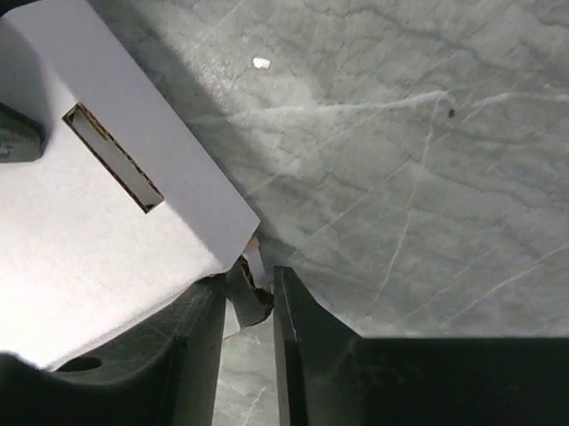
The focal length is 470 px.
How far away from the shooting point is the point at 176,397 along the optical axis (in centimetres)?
8.3

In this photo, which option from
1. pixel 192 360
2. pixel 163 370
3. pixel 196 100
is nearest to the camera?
pixel 163 370

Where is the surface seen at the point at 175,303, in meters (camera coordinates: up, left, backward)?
(-0.021, 0.025, -0.107)

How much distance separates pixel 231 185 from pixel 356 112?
0.042 m

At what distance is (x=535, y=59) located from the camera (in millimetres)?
110

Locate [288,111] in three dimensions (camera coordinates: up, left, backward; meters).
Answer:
(0.027, -0.001, -0.127)

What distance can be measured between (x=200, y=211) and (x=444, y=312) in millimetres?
83

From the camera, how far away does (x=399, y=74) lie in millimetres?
118

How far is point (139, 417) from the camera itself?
59 millimetres

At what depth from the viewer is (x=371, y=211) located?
13.8 cm

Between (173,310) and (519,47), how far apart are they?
98 millimetres

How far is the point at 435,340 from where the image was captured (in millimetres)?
35

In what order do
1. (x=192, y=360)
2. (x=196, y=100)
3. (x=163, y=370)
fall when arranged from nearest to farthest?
1. (x=163, y=370)
2. (x=192, y=360)
3. (x=196, y=100)

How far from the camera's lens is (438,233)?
0.137 metres

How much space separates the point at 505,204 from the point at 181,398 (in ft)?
0.316

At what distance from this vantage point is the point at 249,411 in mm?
193

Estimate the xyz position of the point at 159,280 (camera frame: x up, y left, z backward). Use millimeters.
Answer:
(-19, 35, -129)

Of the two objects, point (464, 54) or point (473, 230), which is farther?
point (473, 230)

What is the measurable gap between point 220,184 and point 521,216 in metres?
0.084

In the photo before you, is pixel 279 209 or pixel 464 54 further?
pixel 279 209

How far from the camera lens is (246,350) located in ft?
0.576

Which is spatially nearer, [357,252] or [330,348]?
[330,348]
